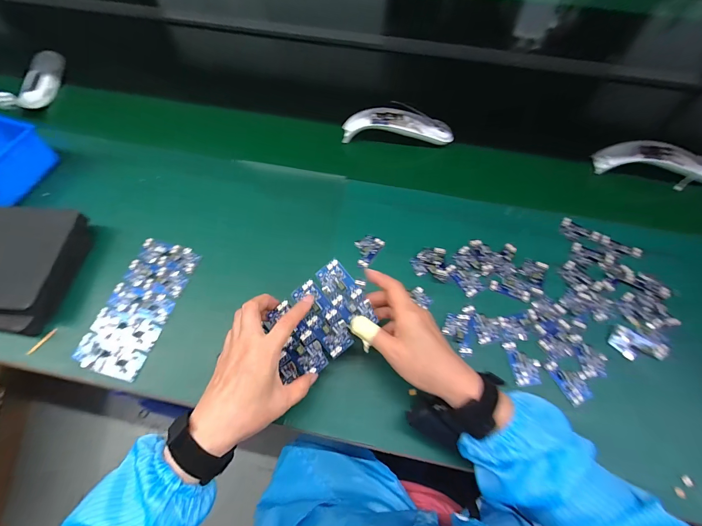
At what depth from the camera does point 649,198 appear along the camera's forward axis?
2.583 feet

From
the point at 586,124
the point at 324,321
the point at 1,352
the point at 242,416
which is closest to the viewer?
the point at 242,416

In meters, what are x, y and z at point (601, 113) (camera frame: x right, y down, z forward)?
(1.177, -0.703, 1.499)

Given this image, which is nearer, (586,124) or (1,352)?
(1,352)

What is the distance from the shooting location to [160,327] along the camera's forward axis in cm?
43.6

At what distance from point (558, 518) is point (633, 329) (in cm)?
28.6

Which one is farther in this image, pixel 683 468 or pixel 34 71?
pixel 34 71

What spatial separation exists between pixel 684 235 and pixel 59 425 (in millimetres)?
1888

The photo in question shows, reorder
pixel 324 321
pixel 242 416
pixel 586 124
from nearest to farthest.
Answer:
1. pixel 242 416
2. pixel 324 321
3. pixel 586 124

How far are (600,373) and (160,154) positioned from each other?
0.783 meters

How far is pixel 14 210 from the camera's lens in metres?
0.442

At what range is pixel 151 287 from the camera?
456 millimetres

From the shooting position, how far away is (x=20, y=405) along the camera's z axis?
1034 mm

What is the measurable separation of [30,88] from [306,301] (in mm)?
771

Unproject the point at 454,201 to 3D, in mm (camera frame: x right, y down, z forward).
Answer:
(186, -111, 574)

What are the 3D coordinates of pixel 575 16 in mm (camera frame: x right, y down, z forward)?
(988, -1085, 1402)

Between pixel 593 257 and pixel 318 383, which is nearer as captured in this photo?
pixel 318 383

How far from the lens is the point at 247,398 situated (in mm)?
295

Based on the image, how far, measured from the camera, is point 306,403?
402 millimetres

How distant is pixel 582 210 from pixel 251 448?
49.14 inches

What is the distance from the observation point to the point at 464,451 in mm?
321

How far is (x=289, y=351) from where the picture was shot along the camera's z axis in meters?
0.377

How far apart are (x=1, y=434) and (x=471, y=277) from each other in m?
1.486
